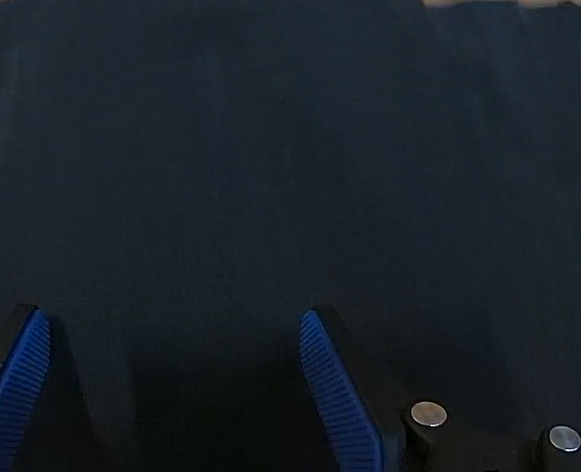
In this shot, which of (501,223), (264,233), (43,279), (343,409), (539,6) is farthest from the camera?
(539,6)

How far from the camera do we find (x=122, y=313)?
11.2cm

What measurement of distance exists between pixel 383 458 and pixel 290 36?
12.9 cm

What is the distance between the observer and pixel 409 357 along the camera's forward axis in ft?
0.442

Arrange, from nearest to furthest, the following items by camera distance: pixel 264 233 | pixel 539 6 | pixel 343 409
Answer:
pixel 343 409, pixel 264 233, pixel 539 6

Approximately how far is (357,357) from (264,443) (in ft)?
0.116

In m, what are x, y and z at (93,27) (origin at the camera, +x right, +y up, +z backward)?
(-0.059, 0.064, -0.135)

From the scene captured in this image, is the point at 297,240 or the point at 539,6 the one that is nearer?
the point at 297,240

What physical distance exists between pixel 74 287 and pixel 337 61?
0.350ft

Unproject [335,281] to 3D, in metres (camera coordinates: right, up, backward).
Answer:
(0.012, -0.012, -0.136)

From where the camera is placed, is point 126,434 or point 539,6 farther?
point 539,6

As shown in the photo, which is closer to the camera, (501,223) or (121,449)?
(121,449)

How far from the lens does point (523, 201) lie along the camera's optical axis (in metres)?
0.161

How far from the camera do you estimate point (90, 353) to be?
108 millimetres

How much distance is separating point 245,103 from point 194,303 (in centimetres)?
6.1

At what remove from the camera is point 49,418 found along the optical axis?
0.101 m

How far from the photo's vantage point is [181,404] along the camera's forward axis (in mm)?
110

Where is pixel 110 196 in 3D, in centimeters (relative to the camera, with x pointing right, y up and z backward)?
(-4.5, 1.0, -11.9)

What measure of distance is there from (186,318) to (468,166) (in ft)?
0.339

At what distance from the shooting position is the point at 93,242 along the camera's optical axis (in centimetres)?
11.5

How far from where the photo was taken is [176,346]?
113 millimetres

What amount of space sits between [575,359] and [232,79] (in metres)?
0.148

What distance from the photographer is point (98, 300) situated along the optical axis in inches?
4.39
